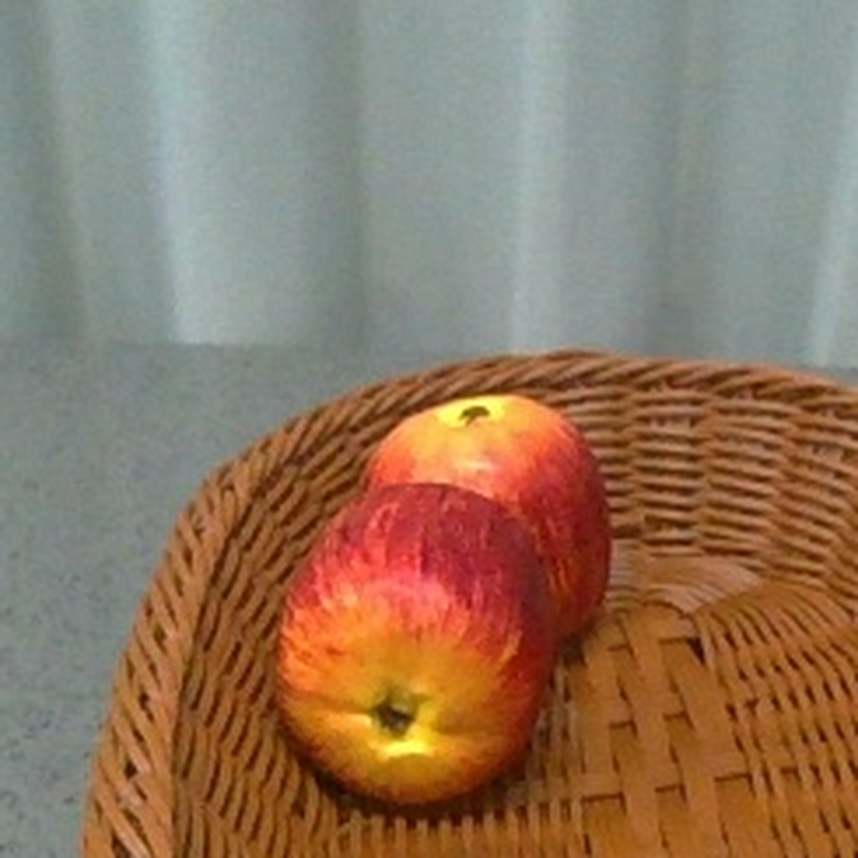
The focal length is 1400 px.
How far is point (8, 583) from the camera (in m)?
0.451
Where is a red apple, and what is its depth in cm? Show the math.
Location: (414, 628)
Opposite edges: (416, 485), (416, 803)
Span in the image = 803 - 485 = 318 px
Real span ≈ 7.3 cm
Depth = focal length * real span / span in the image = 1400 * 7.3 / 318 = 32.1 cm
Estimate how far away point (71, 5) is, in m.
0.615
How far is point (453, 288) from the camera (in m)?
0.667
